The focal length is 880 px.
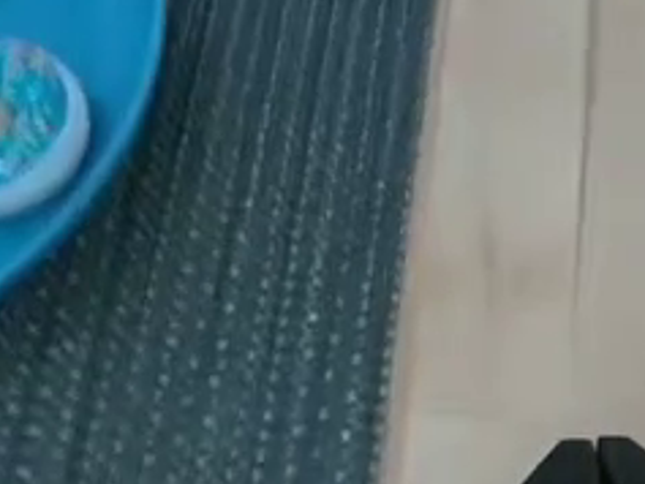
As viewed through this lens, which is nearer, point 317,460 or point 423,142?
point 317,460

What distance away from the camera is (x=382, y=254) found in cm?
25.9

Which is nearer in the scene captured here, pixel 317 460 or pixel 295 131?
pixel 317 460

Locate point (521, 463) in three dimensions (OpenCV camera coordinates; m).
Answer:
(0.054, 0.061, 0.234)

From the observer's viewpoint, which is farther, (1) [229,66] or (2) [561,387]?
(1) [229,66]

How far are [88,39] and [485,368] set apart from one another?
0.15m

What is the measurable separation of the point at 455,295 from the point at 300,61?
0.09 m

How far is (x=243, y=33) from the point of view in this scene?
0.950ft

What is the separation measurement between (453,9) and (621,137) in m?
0.07

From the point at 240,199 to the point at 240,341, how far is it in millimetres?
42

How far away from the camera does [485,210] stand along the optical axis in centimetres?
26.2

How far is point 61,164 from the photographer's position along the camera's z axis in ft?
0.82

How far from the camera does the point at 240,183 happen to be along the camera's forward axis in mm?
271

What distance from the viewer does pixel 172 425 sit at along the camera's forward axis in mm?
247

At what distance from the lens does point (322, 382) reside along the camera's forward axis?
24.7cm

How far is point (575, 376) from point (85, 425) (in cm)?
13.2

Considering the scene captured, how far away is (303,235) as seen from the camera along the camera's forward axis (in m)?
0.26

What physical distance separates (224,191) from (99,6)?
0.209ft

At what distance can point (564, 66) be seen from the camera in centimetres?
27.8

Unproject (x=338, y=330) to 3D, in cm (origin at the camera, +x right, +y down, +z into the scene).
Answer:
(0.5, 2.5, 25.2)

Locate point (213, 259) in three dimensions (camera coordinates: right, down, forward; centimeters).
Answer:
(-2.9, 0.6, 26.3)
